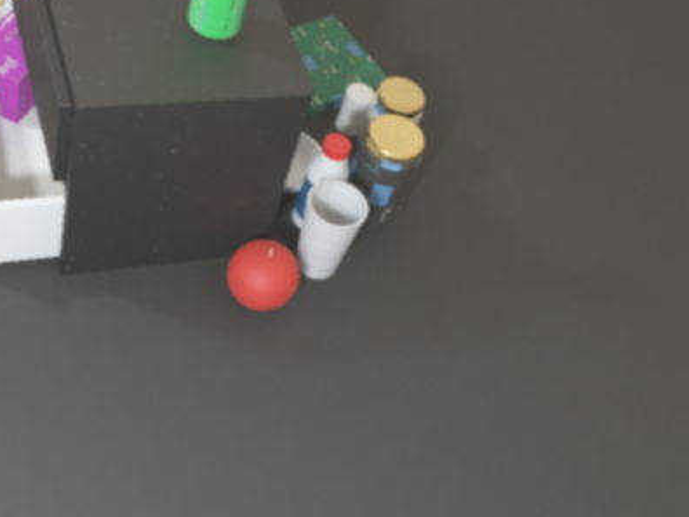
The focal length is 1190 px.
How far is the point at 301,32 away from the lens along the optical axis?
161.5 centimetres

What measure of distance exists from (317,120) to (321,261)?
0.860 ft

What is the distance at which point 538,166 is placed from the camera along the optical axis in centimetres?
159.6

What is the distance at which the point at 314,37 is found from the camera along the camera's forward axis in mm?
1615

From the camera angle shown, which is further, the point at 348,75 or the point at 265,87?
the point at 348,75

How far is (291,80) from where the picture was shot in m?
1.193

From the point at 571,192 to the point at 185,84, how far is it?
631mm

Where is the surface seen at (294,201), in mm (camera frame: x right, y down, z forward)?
(-60, -70, 1452)

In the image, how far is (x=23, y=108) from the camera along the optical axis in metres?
1.393

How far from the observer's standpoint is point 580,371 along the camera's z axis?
1400mm

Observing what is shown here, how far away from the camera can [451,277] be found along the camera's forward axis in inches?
56.65

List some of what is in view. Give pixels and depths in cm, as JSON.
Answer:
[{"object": "cup", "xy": [324, 237], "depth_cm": 131.6}, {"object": "jar", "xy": [385, 166], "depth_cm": 136.2}, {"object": "cylinder", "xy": [354, 108], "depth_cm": 150.6}]

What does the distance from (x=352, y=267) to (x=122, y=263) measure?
0.889 ft

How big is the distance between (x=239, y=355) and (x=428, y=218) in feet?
1.089

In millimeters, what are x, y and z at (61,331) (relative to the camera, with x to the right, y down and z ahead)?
(-299, 77, 1261)

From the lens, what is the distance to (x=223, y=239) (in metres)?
1.343
